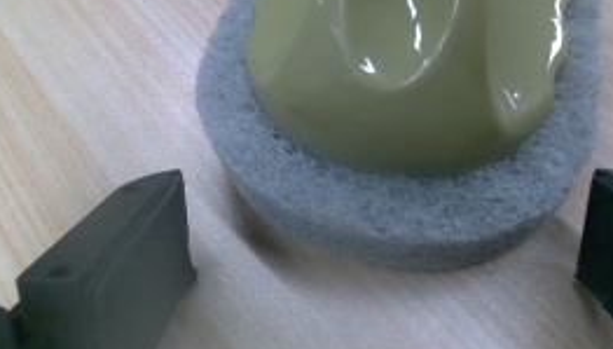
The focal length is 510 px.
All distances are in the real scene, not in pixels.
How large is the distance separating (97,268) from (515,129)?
6.7cm

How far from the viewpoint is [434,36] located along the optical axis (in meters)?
0.079

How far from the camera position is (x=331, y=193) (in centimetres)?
9.0

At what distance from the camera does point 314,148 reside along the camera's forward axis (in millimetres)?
92

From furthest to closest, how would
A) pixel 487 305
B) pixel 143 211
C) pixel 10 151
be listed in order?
pixel 10 151
pixel 487 305
pixel 143 211

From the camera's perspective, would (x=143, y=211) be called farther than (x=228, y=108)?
No

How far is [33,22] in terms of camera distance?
0.142 m

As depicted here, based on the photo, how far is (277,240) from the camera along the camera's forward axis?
0.355ft

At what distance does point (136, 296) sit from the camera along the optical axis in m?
0.073

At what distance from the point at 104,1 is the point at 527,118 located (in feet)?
0.387

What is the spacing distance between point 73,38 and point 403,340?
0.113 metres

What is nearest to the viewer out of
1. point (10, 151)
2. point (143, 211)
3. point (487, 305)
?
point (143, 211)

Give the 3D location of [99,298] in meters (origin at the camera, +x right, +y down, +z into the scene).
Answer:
(-0.025, 0.015, 0.063)

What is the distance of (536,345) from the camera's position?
0.311ft

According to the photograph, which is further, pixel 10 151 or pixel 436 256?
pixel 10 151

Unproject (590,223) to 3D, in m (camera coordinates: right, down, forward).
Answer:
(0.048, 0.008, 0.082)

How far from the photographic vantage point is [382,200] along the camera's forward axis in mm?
89

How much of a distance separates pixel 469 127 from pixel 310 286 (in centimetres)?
4.5

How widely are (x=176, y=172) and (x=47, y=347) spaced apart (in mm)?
35

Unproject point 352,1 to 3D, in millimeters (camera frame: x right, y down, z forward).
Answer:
(7, -28, 81)

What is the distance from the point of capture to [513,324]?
97 mm

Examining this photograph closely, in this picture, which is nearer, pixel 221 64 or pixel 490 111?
pixel 490 111
